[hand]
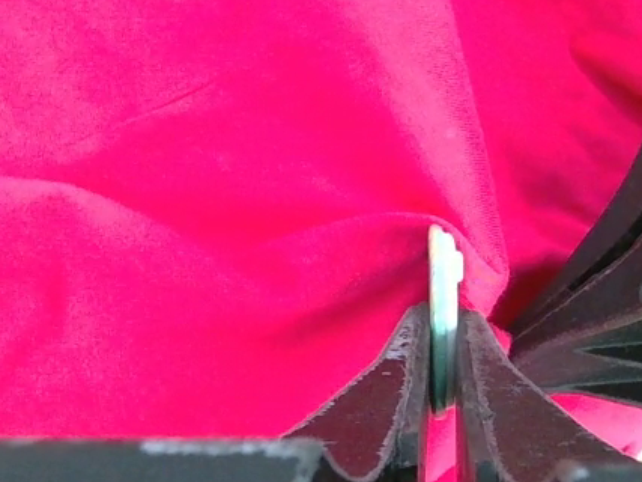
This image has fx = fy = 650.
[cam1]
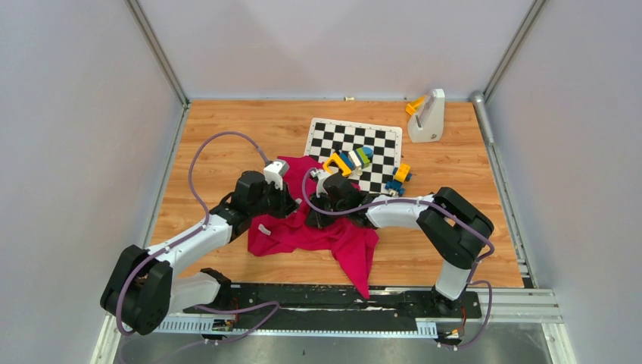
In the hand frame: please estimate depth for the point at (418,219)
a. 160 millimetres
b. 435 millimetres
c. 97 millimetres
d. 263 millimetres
a
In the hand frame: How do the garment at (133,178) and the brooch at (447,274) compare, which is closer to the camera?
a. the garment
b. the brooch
b
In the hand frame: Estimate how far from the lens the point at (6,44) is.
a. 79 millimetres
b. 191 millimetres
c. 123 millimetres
b
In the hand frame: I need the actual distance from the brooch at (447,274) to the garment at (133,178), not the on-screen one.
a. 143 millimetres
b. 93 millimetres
b
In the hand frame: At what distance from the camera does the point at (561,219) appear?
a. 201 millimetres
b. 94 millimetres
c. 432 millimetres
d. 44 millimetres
a
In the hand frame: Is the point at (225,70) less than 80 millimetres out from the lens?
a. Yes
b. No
b
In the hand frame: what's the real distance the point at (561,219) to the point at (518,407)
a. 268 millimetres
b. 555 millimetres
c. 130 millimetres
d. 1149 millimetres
c
